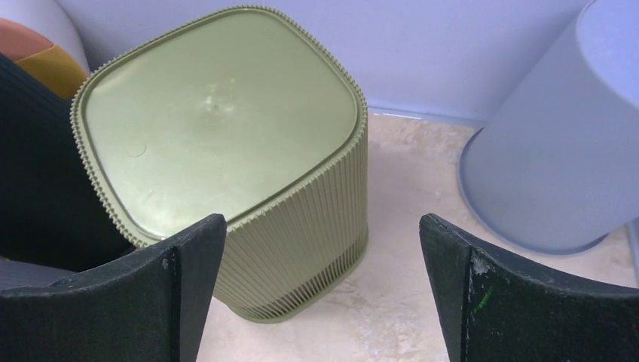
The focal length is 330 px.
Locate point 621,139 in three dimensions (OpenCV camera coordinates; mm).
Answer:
(278, -43, 301)

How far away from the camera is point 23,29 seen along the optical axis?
436 millimetres

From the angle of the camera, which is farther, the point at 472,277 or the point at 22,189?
the point at 22,189

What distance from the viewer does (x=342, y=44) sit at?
0.526 m

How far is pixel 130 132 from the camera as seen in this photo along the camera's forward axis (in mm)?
241

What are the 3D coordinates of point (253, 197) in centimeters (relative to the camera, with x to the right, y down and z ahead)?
(-4.8, 0.8, 21.6)

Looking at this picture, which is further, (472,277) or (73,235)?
(73,235)

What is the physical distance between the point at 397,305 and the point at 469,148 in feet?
0.934

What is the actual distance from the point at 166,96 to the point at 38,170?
0.215m

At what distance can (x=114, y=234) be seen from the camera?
469mm

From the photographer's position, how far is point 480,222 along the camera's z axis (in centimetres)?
50.7

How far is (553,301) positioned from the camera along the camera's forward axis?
62 millimetres

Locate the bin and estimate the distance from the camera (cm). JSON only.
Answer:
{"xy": [225, 128], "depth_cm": 24.0}

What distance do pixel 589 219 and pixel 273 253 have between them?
392 mm

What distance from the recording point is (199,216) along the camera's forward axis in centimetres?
21.2

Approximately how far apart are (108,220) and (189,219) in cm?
32.4

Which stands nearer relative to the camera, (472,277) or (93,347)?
(93,347)

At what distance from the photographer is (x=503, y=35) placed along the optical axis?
45.8 centimetres
